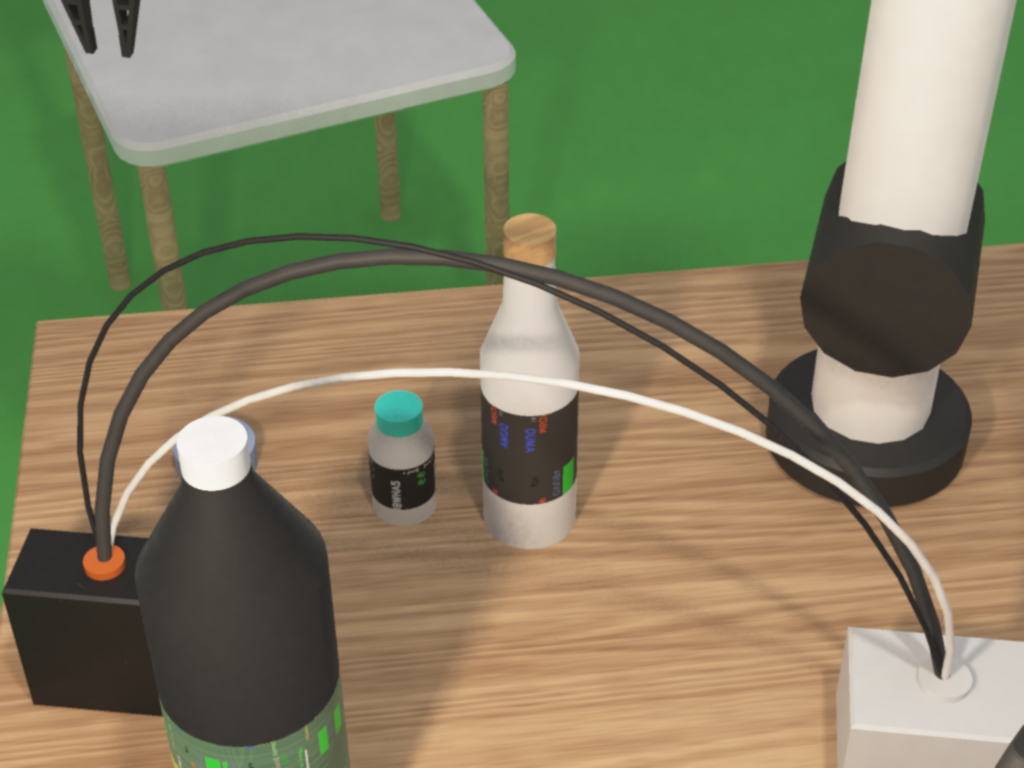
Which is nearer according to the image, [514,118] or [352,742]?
[352,742]

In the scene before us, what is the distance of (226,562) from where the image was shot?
787 mm

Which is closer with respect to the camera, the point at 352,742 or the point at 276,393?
the point at 276,393

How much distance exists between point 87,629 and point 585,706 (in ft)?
0.95

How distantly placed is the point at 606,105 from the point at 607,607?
1676 millimetres

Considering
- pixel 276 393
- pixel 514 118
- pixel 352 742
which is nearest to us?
pixel 276 393

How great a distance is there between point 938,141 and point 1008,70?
1849 millimetres

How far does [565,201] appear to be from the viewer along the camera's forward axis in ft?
8.24

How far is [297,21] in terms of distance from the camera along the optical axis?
6.495ft

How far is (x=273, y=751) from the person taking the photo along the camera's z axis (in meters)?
0.85

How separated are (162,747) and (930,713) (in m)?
0.43

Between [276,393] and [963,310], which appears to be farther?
[963,310]

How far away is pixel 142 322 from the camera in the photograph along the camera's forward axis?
132.8 cm

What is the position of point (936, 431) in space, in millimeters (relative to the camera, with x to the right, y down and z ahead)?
(278, 31, 1183)

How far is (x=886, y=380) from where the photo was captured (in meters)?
1.14

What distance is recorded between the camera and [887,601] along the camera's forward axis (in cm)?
111.8

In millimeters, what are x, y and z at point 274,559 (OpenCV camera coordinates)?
(-105, 77, 796)

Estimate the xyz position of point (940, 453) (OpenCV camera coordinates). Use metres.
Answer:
(0.277, 0.045, 1.167)

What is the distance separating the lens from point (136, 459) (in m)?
1.22

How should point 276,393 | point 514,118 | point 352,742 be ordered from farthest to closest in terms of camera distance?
point 514,118
point 352,742
point 276,393

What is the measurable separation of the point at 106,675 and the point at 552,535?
292 millimetres

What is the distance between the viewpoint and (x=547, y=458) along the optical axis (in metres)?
1.10

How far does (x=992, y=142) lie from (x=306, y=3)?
1108mm
